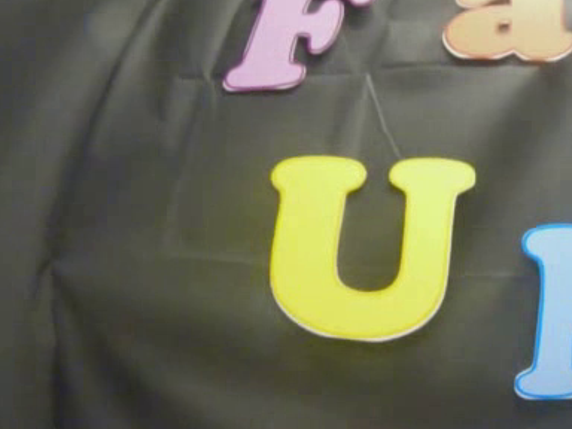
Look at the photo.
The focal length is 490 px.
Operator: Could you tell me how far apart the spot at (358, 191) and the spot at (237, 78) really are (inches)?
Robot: 16.6 inches.
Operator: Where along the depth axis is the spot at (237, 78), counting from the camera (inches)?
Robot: 39.6 inches.
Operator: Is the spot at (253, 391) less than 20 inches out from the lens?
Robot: Nope.
